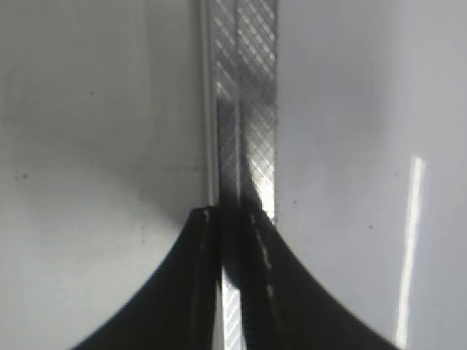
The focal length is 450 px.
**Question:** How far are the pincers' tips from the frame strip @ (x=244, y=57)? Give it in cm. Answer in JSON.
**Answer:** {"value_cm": 5.3}

